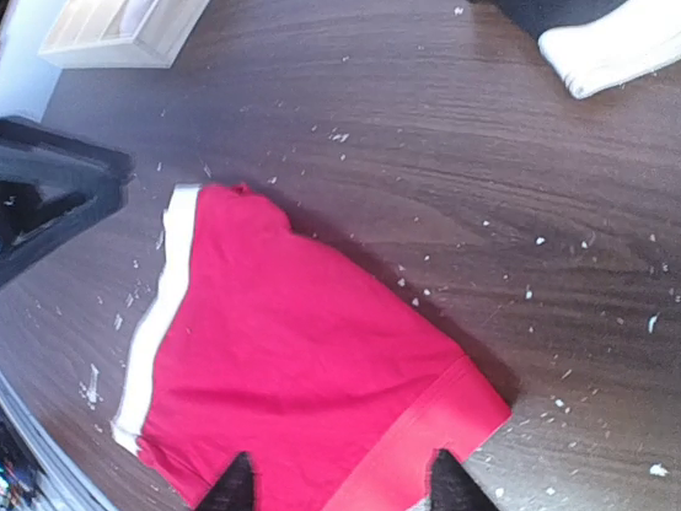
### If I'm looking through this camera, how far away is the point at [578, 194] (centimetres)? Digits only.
17.5

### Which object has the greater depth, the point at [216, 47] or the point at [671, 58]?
point at [216, 47]

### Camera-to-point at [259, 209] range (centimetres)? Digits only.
23.5

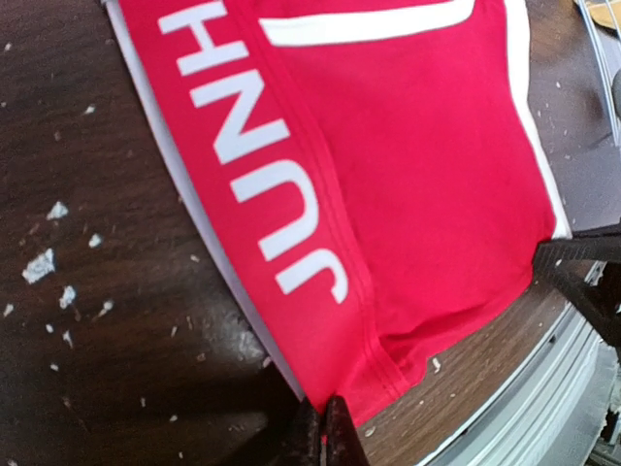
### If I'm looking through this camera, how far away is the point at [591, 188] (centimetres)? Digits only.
25.0

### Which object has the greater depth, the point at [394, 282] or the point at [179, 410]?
point at [394, 282]

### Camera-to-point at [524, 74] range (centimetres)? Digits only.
15.9

